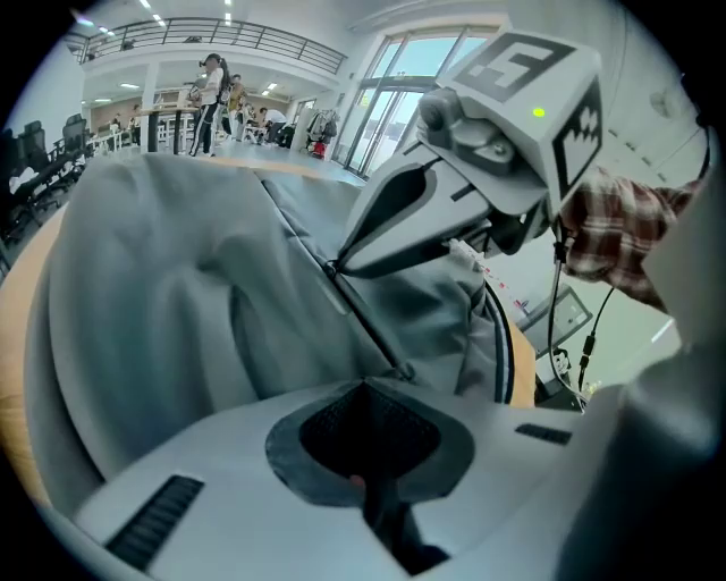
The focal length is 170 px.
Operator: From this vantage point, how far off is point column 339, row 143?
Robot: Approx. 4.23 m.
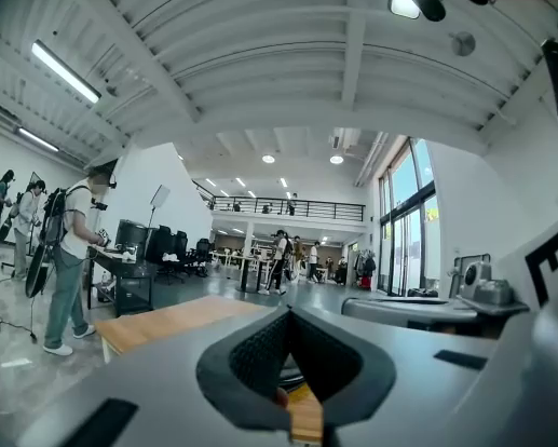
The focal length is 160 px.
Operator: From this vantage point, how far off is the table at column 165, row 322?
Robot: Approx. 0.73 m.
